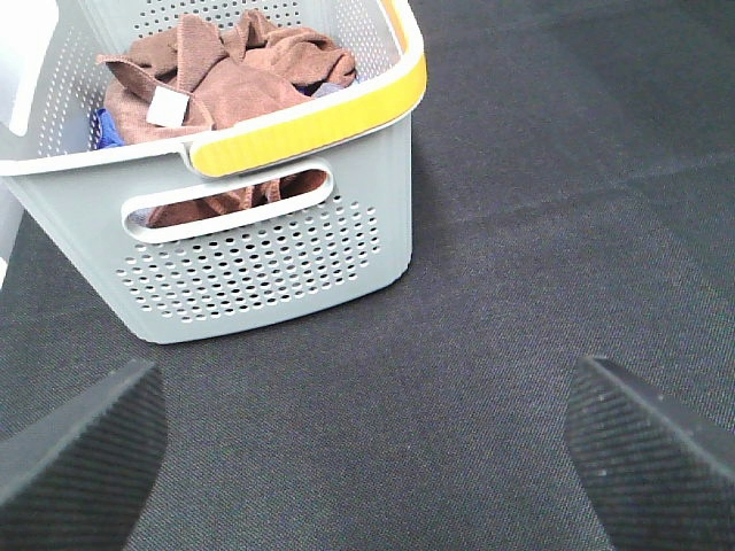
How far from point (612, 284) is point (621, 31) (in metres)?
0.371

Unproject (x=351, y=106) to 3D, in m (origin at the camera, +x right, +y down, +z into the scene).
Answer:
(-0.007, -0.076, 0.298)

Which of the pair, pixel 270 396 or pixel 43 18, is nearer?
pixel 270 396

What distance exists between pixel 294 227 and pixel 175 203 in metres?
0.072

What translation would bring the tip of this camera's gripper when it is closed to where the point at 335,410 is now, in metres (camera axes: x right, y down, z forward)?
(-0.020, 0.077, 0.264)

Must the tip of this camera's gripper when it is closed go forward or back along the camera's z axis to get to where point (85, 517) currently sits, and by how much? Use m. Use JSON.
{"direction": "back", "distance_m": 0.032}

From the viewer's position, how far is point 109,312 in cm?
45.8

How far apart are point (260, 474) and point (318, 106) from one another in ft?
0.757

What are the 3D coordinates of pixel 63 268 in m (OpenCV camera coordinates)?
(-0.262, 0.016, 0.496)

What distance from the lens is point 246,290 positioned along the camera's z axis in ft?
1.288

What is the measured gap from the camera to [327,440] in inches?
14.62

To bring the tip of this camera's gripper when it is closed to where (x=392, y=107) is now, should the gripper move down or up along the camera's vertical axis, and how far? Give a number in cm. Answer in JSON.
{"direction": "up", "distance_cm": 11.0}

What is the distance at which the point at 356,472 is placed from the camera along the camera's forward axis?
0.356 metres

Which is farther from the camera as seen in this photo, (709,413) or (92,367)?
(92,367)

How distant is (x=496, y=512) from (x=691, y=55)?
0.530m

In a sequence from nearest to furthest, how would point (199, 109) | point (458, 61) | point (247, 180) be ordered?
point (247, 180), point (199, 109), point (458, 61)

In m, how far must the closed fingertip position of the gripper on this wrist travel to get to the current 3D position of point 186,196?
0.224

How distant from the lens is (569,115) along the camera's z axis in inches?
22.26

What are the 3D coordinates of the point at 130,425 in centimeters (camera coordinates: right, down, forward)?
(-4.2, 3.2, 10.3)

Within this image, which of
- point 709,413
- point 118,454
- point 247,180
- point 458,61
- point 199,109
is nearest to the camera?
point 118,454

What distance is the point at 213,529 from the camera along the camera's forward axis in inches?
13.48

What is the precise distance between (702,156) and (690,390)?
0.240 m

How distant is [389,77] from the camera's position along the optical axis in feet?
1.000

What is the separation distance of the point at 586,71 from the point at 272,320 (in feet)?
1.418

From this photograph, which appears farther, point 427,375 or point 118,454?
point 427,375

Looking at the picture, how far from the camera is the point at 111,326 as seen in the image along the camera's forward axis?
0.449m

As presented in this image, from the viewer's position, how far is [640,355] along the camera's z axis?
39.0cm
